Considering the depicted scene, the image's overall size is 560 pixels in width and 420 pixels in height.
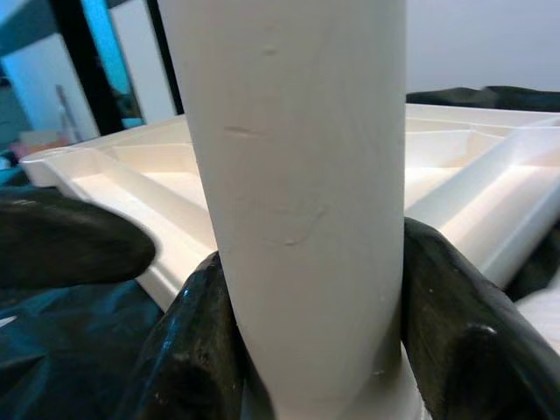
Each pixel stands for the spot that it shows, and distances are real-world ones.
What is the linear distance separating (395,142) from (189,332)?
0.156 feet

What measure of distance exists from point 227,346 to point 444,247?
45mm

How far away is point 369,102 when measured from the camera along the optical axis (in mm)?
56

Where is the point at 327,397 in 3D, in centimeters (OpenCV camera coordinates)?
(0.9, 3.9, 7.0)

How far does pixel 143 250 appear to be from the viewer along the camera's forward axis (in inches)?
3.36

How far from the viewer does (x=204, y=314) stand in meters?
0.062

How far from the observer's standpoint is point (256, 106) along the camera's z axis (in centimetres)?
5.4

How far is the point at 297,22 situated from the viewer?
0.168 ft

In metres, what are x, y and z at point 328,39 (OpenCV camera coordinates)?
(0.007, -0.024, 0.052)

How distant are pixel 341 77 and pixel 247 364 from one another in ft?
0.190

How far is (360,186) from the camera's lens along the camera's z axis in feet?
0.190

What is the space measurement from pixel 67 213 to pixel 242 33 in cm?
6.9

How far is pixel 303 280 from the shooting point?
6.0 cm

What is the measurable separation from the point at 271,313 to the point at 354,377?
0.074 ft

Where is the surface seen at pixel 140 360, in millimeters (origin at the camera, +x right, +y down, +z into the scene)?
(-24, 27, 59)

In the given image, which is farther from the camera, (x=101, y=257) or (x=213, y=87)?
(x=101, y=257)

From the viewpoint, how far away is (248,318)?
0.066 m

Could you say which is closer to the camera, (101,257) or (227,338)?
(227,338)

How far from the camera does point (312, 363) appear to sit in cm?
6.7

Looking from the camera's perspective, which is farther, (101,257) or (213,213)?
(101,257)

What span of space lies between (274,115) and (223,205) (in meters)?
0.018
